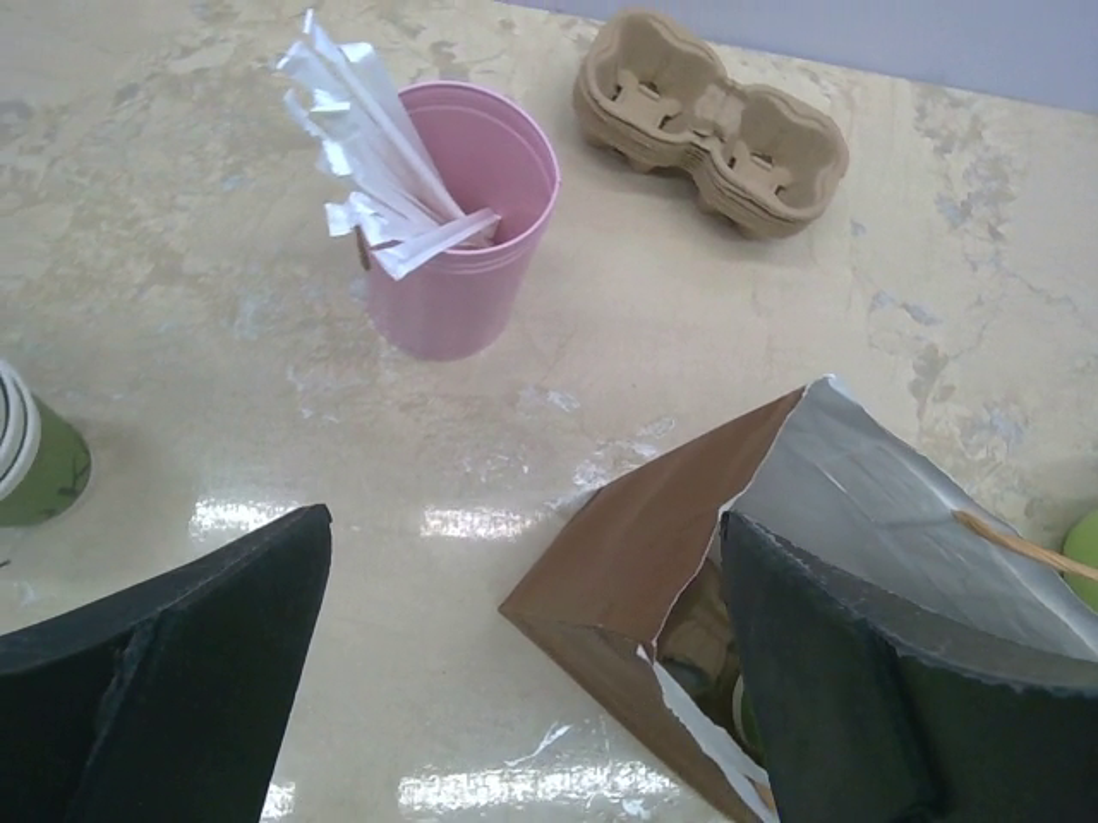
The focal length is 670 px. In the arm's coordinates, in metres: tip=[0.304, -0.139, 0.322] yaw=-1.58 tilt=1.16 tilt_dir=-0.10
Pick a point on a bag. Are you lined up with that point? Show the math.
Bag: pixel (669, 532)
Going straight down, the gripper lands at: (440, 593)
Error right in the image ≈ 0.069 m
Error up in the image ≈ 0.012 m
Image right, in the arm's axes = (cos(yaw), sin(yaw)) = (cos(-1.58), sin(-1.58)) = (-0.009, -1.000)
Image up, in the arm's axes = (-sin(yaw), cos(yaw)) = (1.000, -0.009)
Move = error right × image right + error up × image up = 0.069 × (-0.009, -1.000) + 0.012 × (1.000, -0.009) = (0.011, -0.069) m
Goal = tip + move = (0.304, -0.139) + (0.011, -0.069) = (0.315, -0.208) m
Distance to move = √(0.011² + (-0.069)²) = 0.070 m
Lined up (within 0.02 m)? 0.070 ≥ 0.02, so no
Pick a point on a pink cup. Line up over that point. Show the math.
Pink cup: pixel (450, 306)
Going straight down, the gripper lands at: (440, 593)
Error right in the image ≈ -0.008 m
Error up in the image ≈ 0.157 m
Image right, in the arm's axes = (cos(yaw), sin(yaw)) = (cos(-1.58), sin(-1.58)) = (-0.009, -1.000)
Image up, in the arm's axes = (-sin(yaw), cos(yaw)) = (1.000, -0.009)
Move = error right × image right + error up × image up = -0.008 × (-0.009, -1.000) + 0.157 × (1.000, -0.009) = (0.157, 0.007) m
Goal = tip + move = (0.304, -0.139) + (0.157, 0.007) = (0.461, -0.132) m
Distance to move = √(0.157² + 0.007²) = 0.157 m
Lined up before moving (within 0.02 m)? 0.157 ≥ 0.02, so no
